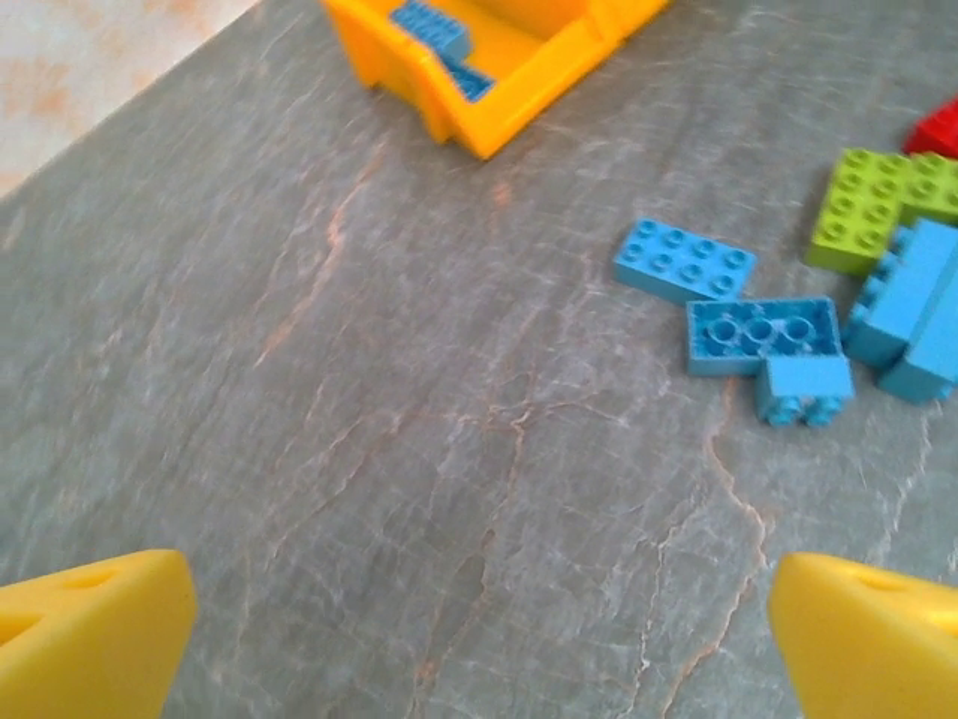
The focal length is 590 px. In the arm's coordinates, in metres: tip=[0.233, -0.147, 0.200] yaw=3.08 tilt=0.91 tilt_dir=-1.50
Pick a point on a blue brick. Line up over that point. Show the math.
Blue brick: at (663, 261)
Going straight down, the gripper lands at: (562, 621)
Error right in the picture: about 0.067 m
Error up in the picture: about 0.171 m
Picture right, in the arm's axes = (cos(yaw), sin(yaw)) = (cos(3.08), sin(3.08)) = (-0.998, 0.062)
Picture up, in the arm's axes = (-sin(yaw), cos(yaw)) = (-0.062, -0.998)
Move = error right * picture right + error up * picture up = 0.067 * (-0.998, 0.062) + 0.171 * (-0.062, -0.998) = (-0.077, -0.167) m
New position = tip + move = (0.233, -0.147) + (-0.077, -0.167) = (0.156, -0.314) m
Distance to move = sqrt((-0.077)^2 + (-0.167)^2) = 0.184 m
Already lined up (within 0.02 m)? 0.184 >= 0.02, so no
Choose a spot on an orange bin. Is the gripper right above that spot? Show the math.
Orange bin: at (530, 63)
Going straight down, the gripper lands at: (562, 621)
Error right in the picture: about 0.006 m (measured parallel to the ground, though from here the point appears left of the landing spot)
Error up in the picture: about 0.304 m
Picture right, in the arm's axes = (cos(yaw), sin(yaw)) = (cos(3.08), sin(3.08)) = (-0.998, 0.062)
Picture up, in the arm's axes = (-sin(yaw), cos(yaw)) = (-0.062, -0.998)
Move = error right * picture right + error up * picture up = 0.006 * (-0.998, 0.062) + 0.304 * (-0.062, -0.998) = (-0.025, -0.303) m
New position = tip + move = (0.233, -0.147) + (-0.025, -0.303) = (0.208, -0.450) m
Distance to move = sqrt((-0.025)^2 + (-0.303)^2) = 0.304 m
Lined up (within 0.02 m)? 0.304 >= 0.02, so no
